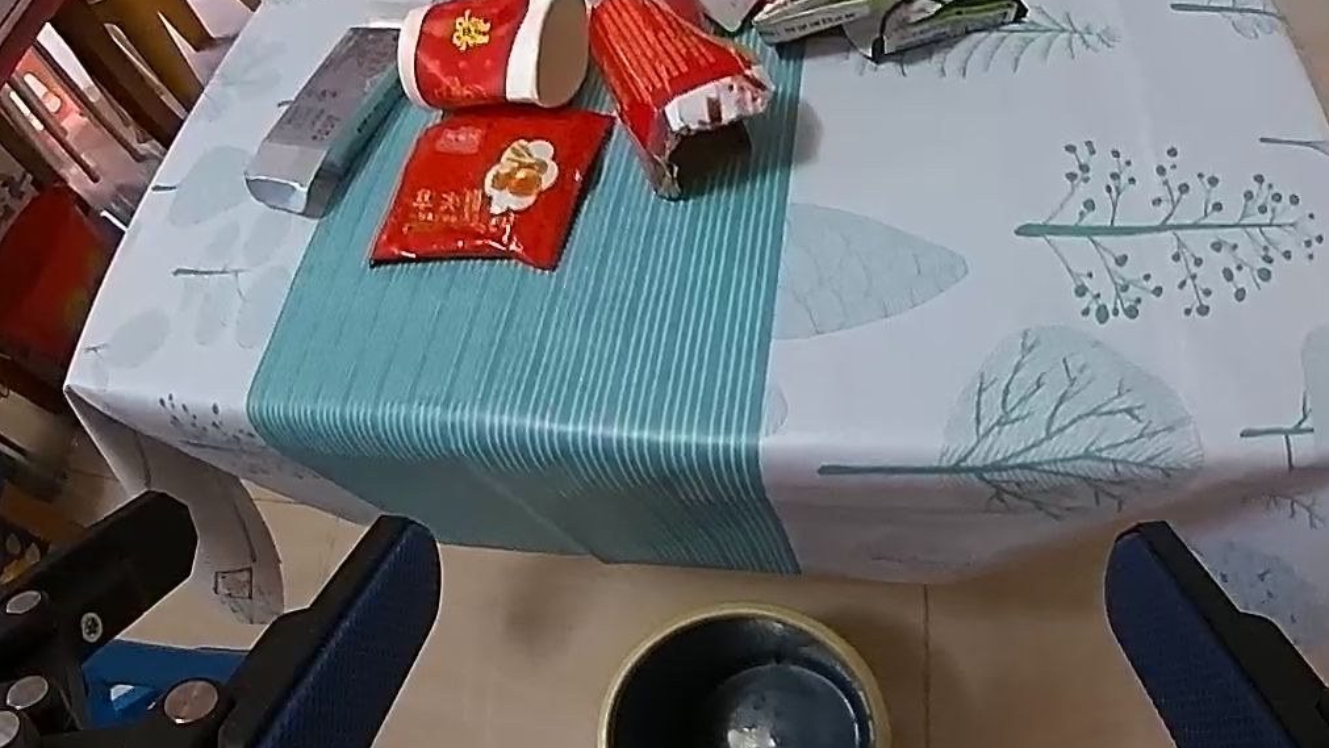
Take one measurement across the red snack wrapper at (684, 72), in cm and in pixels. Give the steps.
True span ≈ 5.2 cm
Edge pixels: (618, 105), (736, 47)
Apparent span = sqrt((736 - 618)^2 + (105 - 47)^2) = 131 px
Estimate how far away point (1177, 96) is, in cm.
31.9
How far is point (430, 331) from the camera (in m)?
0.309
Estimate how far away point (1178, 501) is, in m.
0.263
